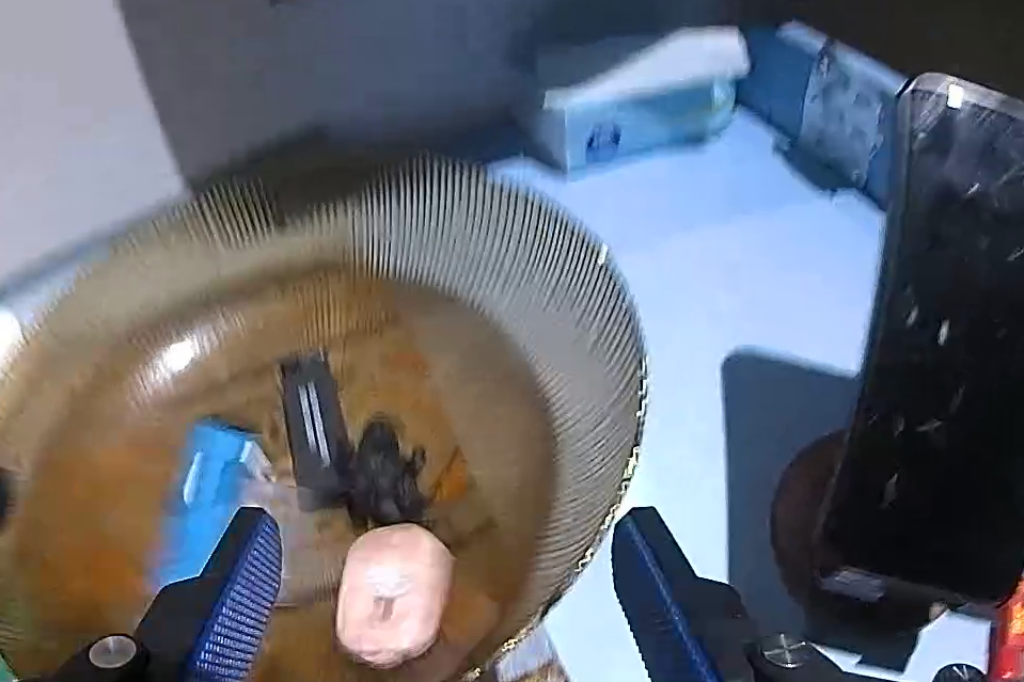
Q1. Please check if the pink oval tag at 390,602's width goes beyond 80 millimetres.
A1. nope

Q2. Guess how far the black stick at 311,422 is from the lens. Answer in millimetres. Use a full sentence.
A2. Relative to the camera, the black stick at 311,422 sits at a depth of 279 millimetres.

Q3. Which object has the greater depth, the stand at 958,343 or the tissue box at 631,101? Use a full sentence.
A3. For the stand at 958,343 versus the tissue box at 631,101, the deeper object is the tissue box.

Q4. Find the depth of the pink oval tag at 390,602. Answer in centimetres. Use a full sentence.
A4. Relative to the camera, the pink oval tag at 390,602 sits at a depth of 21.5 centimetres.

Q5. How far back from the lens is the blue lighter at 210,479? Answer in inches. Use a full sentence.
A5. Relative to the camera, the blue lighter at 210,479 sits at a depth of 9.3 inches.

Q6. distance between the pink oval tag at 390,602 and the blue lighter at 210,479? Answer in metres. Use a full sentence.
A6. Measured point to point, the pink oval tag at 390,602 and the blue lighter at 210,479 are 0.082 metres apart.

